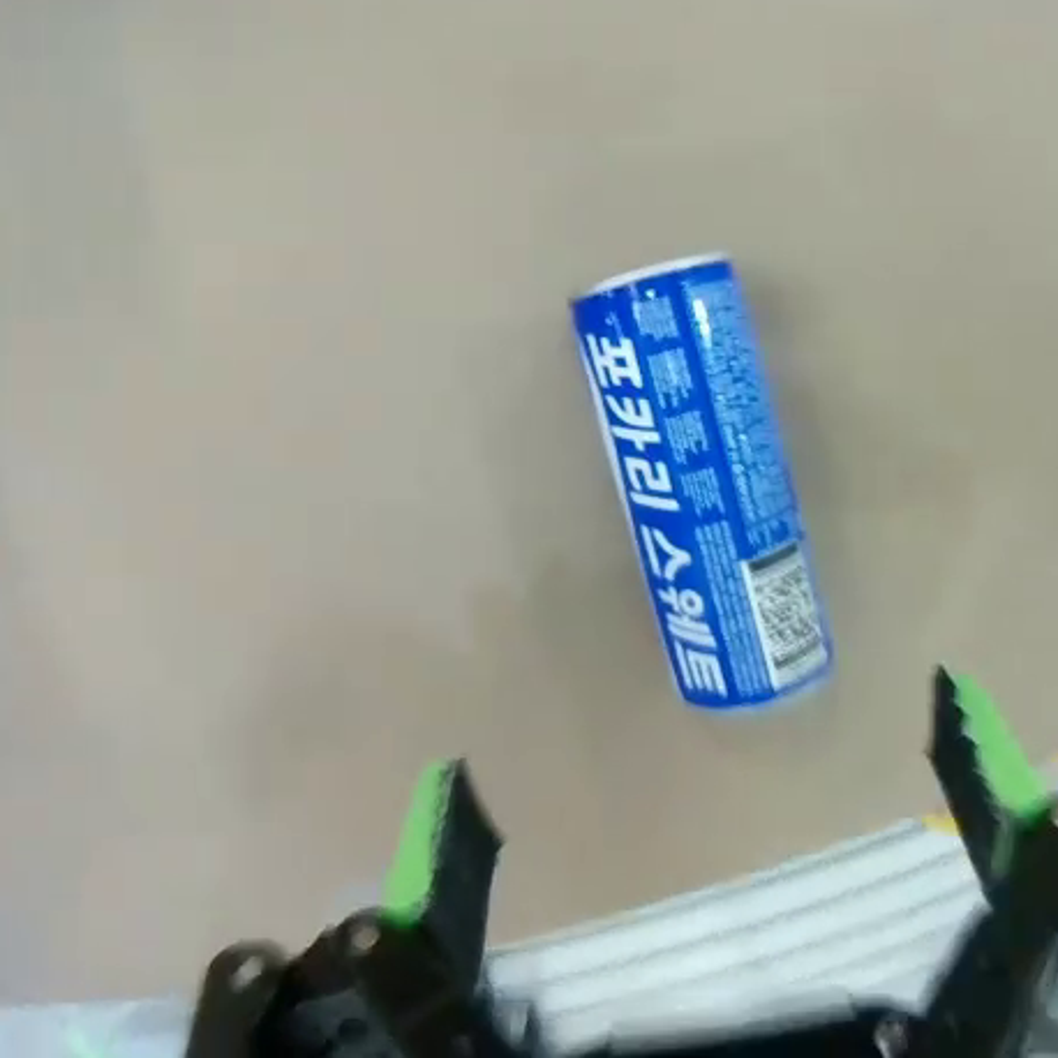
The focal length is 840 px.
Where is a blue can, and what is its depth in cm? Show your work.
Pixel: (668, 347)
Edges: (647, 270), (767, 704)
Apparent size = sqrt((767 - 647)^2 + (704 - 270)^2) = 450 px
Actual size ≈ 13.0 cm
Depth = focal length * actual size / apparent size = 840 * 13.0 / 450 = 24.3 cm
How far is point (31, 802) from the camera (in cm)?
29.0
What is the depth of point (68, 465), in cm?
26.6
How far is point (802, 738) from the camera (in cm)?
30.3
